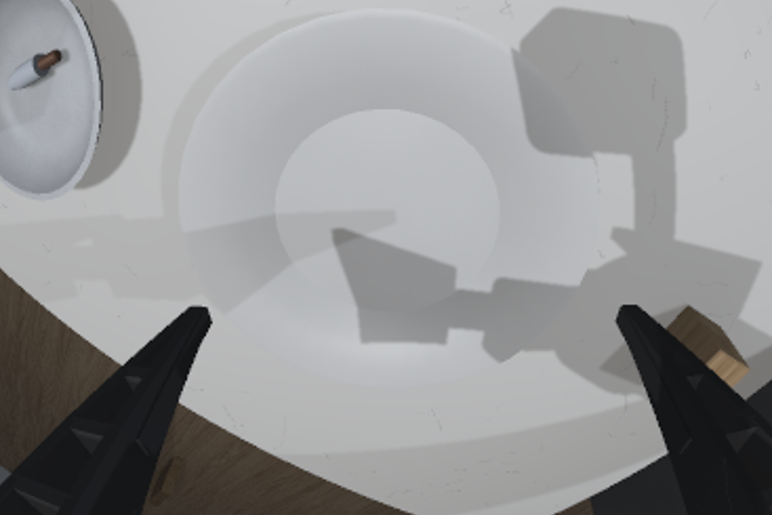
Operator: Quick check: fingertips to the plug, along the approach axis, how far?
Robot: 0.058 m more.
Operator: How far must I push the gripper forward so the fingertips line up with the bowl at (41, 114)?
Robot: About 0.068 m.
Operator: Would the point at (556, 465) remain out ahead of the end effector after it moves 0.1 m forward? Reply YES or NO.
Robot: NO
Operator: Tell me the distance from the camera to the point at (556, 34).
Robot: It's about 0.122 m away.
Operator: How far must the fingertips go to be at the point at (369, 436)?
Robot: About 0.166 m from the point at (369, 436).
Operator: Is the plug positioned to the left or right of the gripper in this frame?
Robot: The plug? left.
